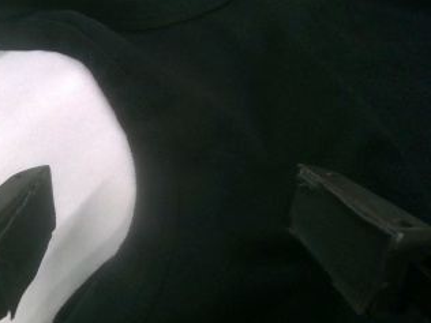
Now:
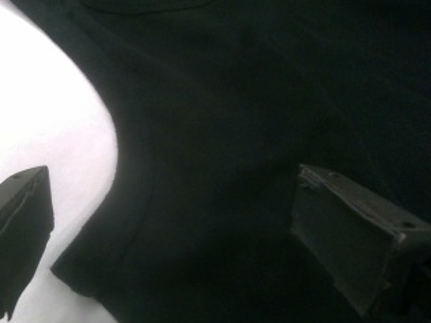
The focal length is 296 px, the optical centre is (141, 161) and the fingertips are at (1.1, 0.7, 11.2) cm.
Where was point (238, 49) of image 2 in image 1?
[257, 56]
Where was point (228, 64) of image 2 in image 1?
[246, 73]
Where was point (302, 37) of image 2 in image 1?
[330, 40]
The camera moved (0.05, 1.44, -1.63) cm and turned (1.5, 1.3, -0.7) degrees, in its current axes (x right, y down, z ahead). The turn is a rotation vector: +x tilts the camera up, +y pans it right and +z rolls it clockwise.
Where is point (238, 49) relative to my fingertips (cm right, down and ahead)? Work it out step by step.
Same point in image 1: (257, 56)
Lens distortion: small
With the camera's turn undone = (257, 56) rotated by (-1.5, -1.3, 0.7) degrees = (250, 67)
Parallax in y = 67 - 49 = 18 px
Pixels from centre = 67 - 161 = -94 px
Depth = (focal length * move down - pixels from centre * move ahead) / parallax = (296 * 1.44 - (-94) * (-1.63)) / 18 = (426.24 - 153.22) / 18 = 273.02 / 18 = 15.2 cm
Right of the camera = (x - centre x) * depth / focal length = (238 - 141) * 15.2 / 296 = 5.0 cm
Down from the camera = (y - centre y) * depth / focal length = (49 - 161) * 15.2 / 296 = -5.8 cm
Offset = (right, down, depth) - fingertips = (5.0, -5.8, 15.2) - (1.1, 0.7, 11.2) = (3.9, -6.5, 4.0) cm
Is that point where the fingertips would close? no
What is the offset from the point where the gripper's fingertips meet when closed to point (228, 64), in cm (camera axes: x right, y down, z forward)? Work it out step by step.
Same point in image 1: (246, 73)
Lens distortion: small
With the camera's turn undone = (246, 73) rotated by (-1.5, -1.3, 0.7) degrees = (239, 83)
Parallax in y = 83 - 64 = 19 px
Pixels from centre = 83 - 161 = -78 px
Depth = (focal length * move down - pixels from centre * move ahead) / parallax = (296 * 1.44 - (-78) * (-1.63)) / 19 = (426.24 - 127.14) / 19 = 299.1 / 19 = 15.7 cm
Right of the camera = (x - centre x) * depth / focal length = (228 - 141) * 15.7 / 296 = 4.6 cm
Down from the camera = (y - centre y) * depth / focal length = (64 - 161) * 15.7 / 296 = -5.1 cm
Offset = (right, down, depth) - fingertips = (4.6, -5.1, 15.7) - (1.1, 0.7, 11.2) = (3.5, -5.8, 4.5) cm
Is that point where the fingertips would close? no
